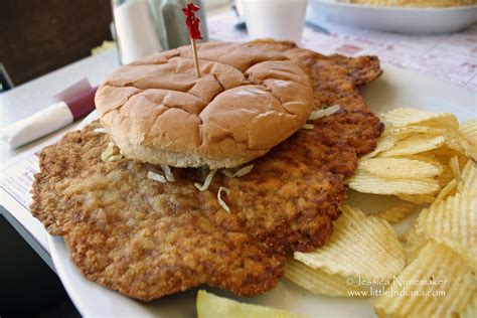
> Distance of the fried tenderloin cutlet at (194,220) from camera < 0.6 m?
yes
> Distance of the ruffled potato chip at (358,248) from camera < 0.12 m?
no
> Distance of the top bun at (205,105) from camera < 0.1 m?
no
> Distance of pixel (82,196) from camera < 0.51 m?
yes
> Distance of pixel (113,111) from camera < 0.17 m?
no
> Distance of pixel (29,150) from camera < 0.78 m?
yes
